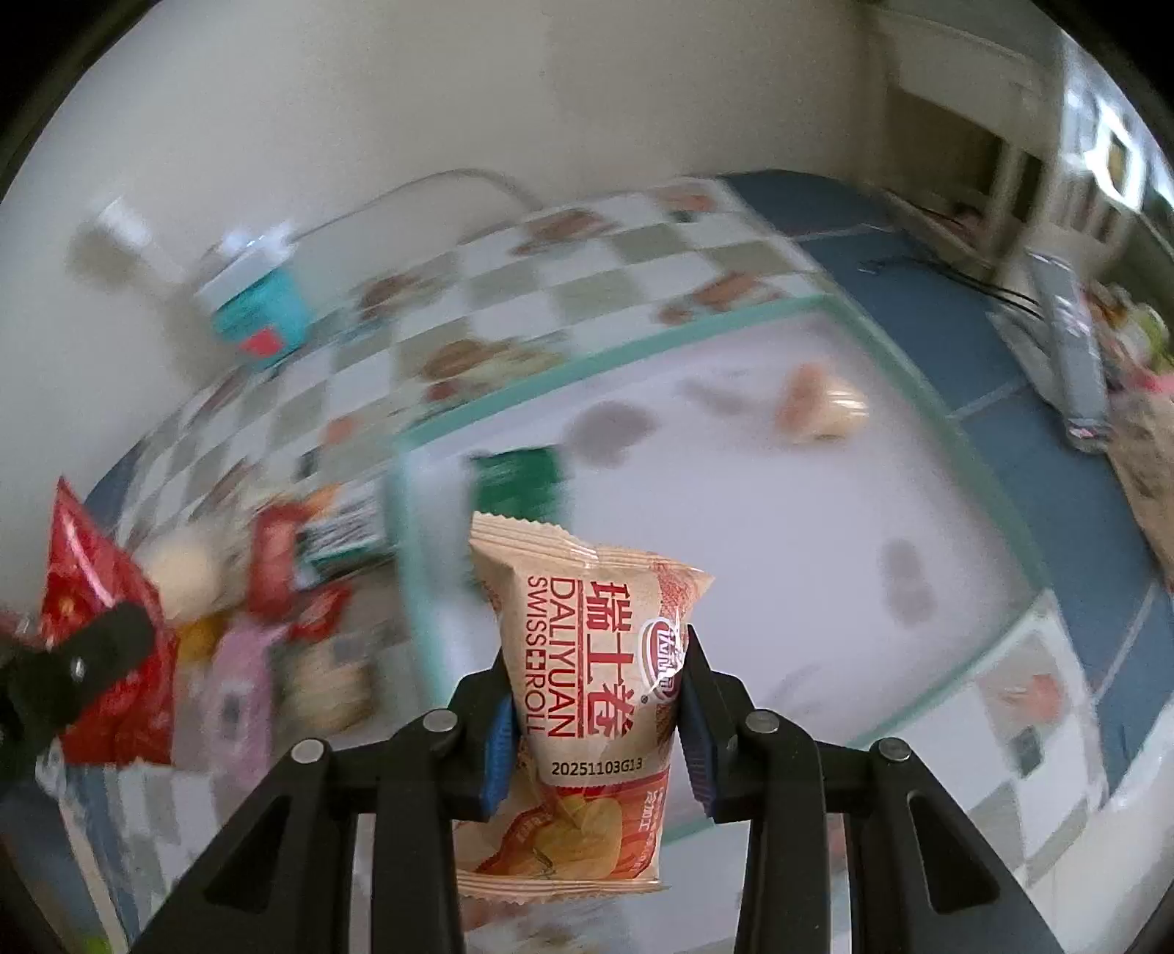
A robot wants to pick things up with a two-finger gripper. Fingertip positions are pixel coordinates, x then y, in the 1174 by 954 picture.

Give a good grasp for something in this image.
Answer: [[751, 422], [889, 415]]

